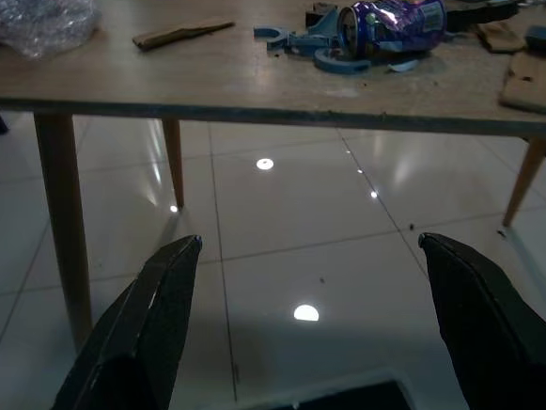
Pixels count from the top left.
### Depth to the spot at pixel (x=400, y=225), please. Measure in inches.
Around 47.9 inches

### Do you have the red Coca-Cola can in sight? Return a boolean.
False

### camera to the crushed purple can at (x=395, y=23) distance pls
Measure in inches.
Around 15.5 inches

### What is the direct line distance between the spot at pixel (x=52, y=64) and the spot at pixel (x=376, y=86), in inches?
Around 15.2 inches

